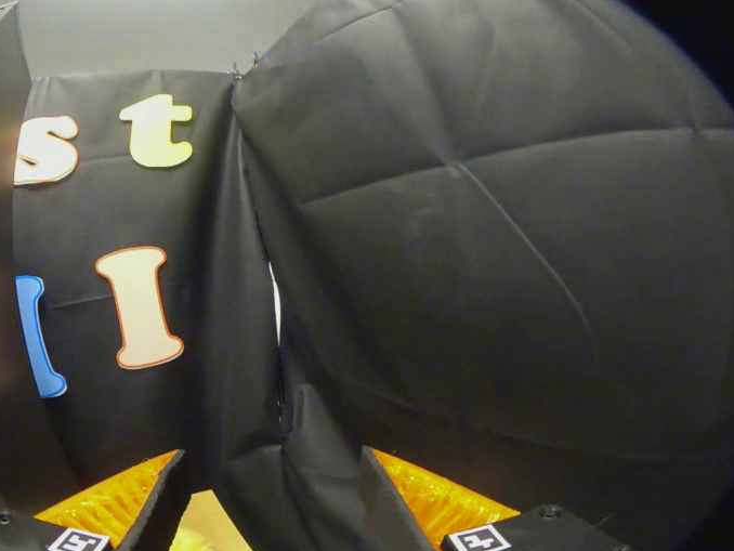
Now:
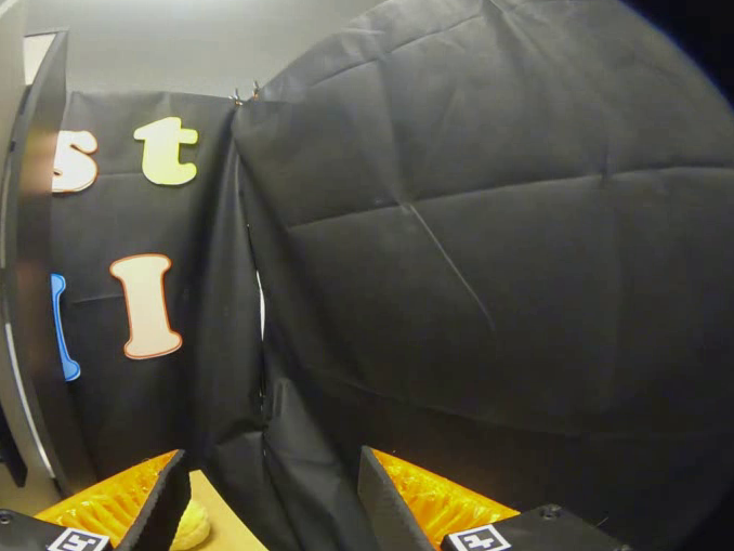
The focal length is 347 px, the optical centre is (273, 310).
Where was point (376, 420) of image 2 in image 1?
[411, 435]
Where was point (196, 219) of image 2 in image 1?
[195, 205]
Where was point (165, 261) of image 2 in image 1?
[159, 254]
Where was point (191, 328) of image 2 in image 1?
[194, 331]
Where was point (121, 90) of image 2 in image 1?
[104, 71]
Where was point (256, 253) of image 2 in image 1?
[266, 240]
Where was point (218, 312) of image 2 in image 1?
[226, 312]
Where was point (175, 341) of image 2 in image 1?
[176, 347]
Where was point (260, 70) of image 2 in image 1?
[258, 42]
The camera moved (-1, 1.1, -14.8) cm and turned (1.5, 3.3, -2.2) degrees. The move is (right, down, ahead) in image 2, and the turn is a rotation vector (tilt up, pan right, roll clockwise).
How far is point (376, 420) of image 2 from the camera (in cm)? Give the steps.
Match in image 1: (411, 435)
Lens distortion: too large to triangulate
Depth: about 65.2 cm
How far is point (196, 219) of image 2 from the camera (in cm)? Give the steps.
Match in image 1: (195, 205)
Lens distortion: too large to triangulate
Depth: about 99.1 cm
